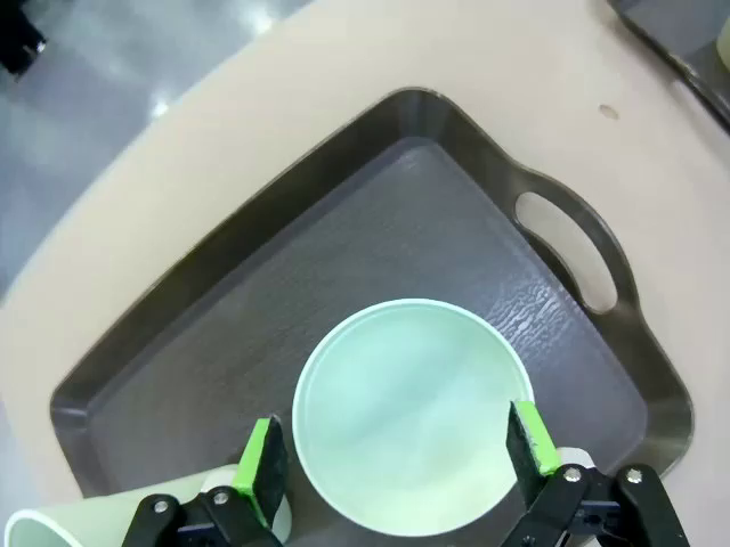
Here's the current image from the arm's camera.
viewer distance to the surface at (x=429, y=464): 21.7 cm
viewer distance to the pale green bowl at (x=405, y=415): 22.5 cm
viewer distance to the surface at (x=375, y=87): 28.0 cm
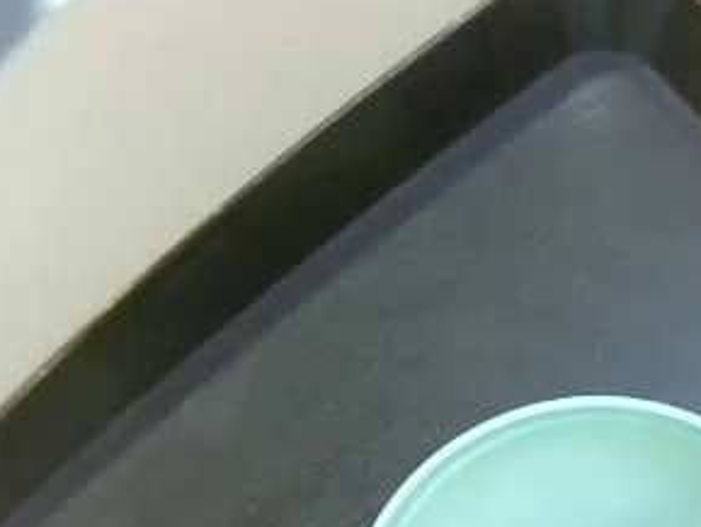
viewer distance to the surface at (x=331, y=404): 26.2 cm
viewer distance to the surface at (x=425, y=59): 25.4 cm
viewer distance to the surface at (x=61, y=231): 32.0 cm
